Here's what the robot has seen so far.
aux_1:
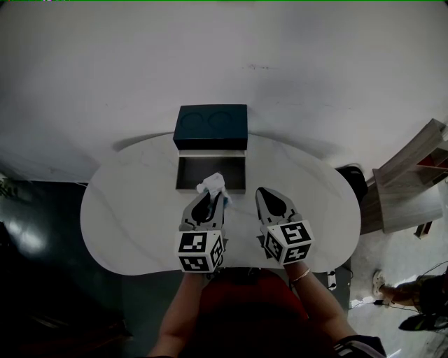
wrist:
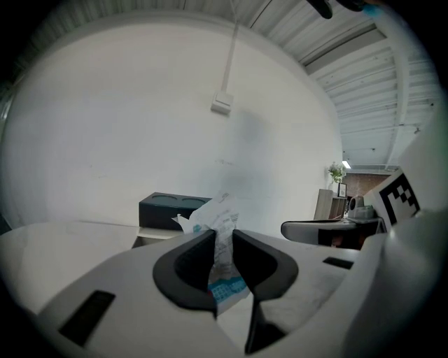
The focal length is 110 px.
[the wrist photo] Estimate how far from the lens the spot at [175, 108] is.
36.7 cm
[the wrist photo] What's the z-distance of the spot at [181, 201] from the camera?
31.3 cm
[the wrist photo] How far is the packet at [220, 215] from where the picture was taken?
11.7 cm
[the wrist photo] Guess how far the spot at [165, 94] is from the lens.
34.5 cm
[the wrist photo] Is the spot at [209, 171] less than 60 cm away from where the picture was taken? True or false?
true
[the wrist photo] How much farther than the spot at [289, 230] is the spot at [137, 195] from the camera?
20.6 cm
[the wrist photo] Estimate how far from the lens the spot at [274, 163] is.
54.5 cm
